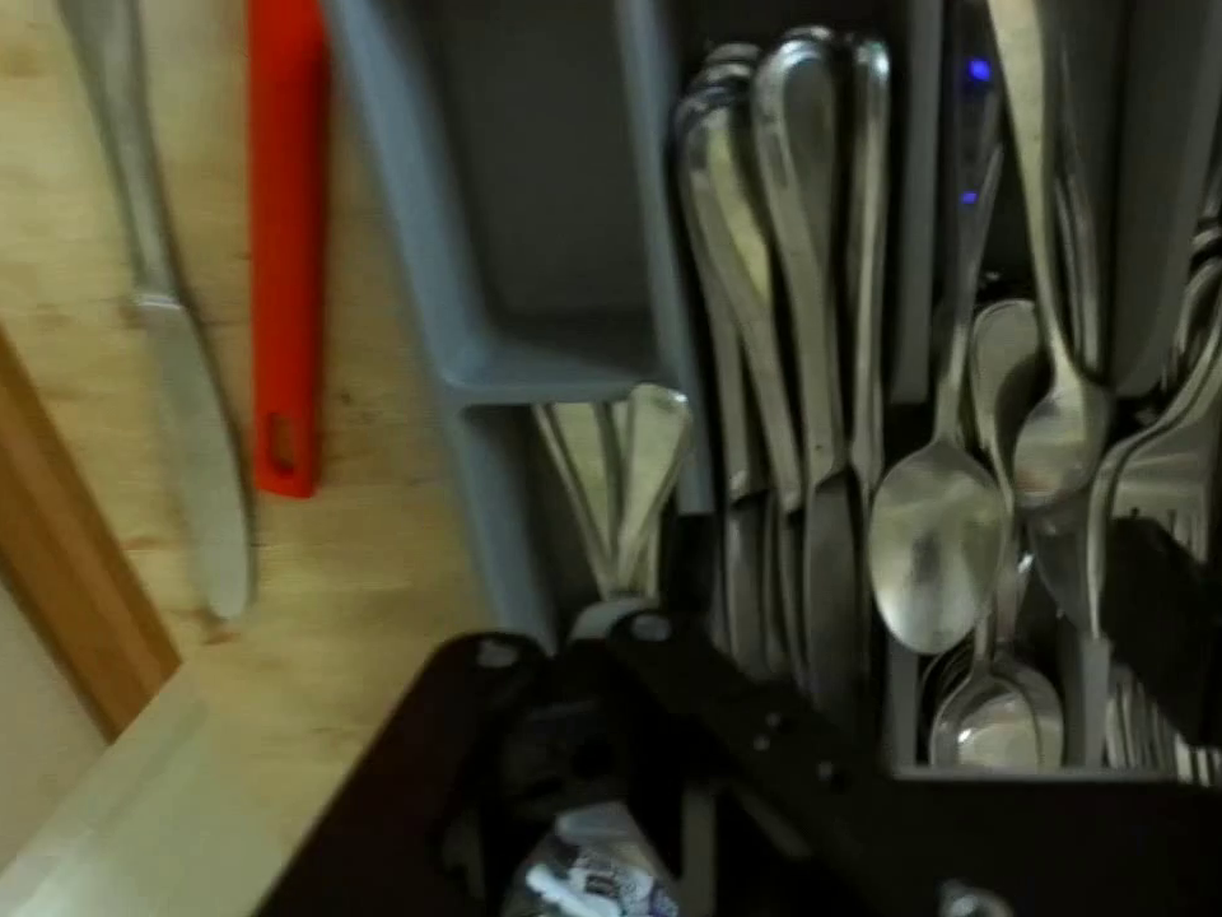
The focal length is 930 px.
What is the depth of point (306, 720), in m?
0.395
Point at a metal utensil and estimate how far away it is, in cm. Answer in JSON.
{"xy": [228, 555], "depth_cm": 34.4}
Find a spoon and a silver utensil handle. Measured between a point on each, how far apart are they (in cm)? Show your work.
Spoon: at (941, 504), depth ≈ 27.8 cm
Silver utensil handle: at (115, 84), depth ≈ 25.8 cm
Difference across the image ≈ 26.1 cm
Depth difference = 27.8 - 25.8 = 2.0 cm
Distance = √(difference across the image² + depth difference²) = √(26.1² + 2.0²) = 26.2 cm
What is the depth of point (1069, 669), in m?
0.322
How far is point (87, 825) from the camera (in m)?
0.698
